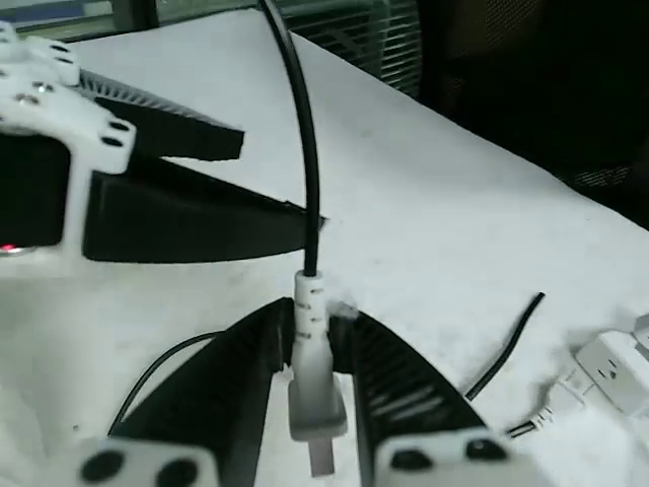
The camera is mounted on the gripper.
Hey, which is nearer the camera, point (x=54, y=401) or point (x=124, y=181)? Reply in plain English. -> That would be point (x=124, y=181).
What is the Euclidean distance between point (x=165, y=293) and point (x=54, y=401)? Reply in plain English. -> I'd say 9.4cm.
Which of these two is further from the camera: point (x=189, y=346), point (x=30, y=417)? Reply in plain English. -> Point (x=189, y=346) sits farther back.
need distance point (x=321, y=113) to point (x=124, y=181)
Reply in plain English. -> My estimate is 45.5cm.
